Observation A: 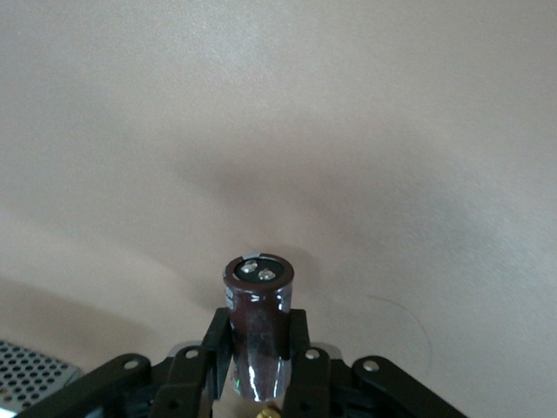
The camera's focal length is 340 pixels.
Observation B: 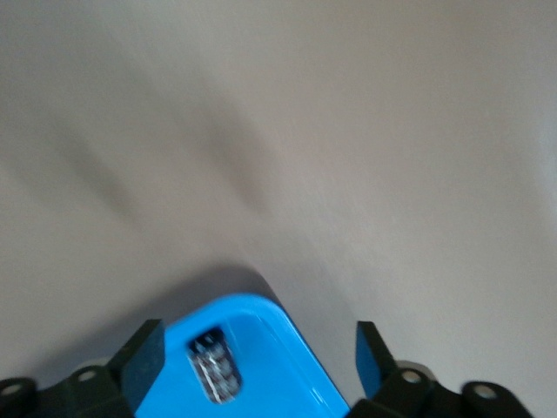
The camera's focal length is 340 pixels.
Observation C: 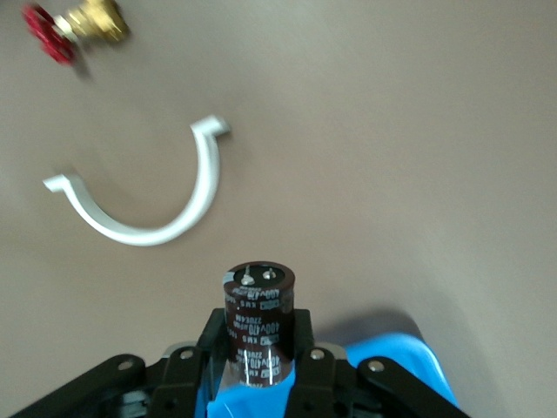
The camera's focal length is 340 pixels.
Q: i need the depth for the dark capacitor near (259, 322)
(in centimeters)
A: 13.6 cm
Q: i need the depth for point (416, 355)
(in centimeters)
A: 31.9 cm
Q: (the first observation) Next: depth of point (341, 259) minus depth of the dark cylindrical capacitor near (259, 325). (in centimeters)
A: 4.9 cm
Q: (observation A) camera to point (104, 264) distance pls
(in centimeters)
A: 19.5 cm
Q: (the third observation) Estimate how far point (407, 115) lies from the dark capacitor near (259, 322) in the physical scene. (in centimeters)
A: 24.2 cm
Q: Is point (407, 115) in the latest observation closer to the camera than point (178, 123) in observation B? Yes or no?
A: No
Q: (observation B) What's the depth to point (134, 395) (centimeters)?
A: 12.1 cm
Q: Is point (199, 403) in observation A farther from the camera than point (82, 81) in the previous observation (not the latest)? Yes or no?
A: No
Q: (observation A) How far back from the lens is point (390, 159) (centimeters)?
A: 17.1 cm
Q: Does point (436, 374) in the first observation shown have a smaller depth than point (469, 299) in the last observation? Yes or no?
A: Yes
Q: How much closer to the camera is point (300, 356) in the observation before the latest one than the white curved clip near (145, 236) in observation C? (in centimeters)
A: 9.5 cm
